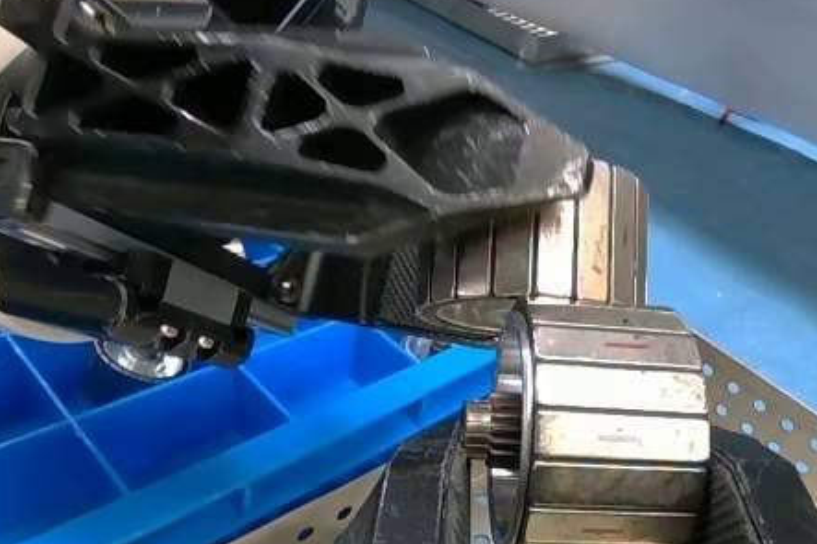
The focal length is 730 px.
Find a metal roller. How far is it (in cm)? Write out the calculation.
Position in the image: (605, 436)
Edges: (465, 434), (709, 434)
Apparent span = 709 - 465 = 244 px
Real span ~ 2.9 cm
Depth = focal length * real span / apparent span = 730 * 2.9 / 244 = 8.7 cm
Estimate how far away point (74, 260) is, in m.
0.12
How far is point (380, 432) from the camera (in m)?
0.24
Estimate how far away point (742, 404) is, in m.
0.34
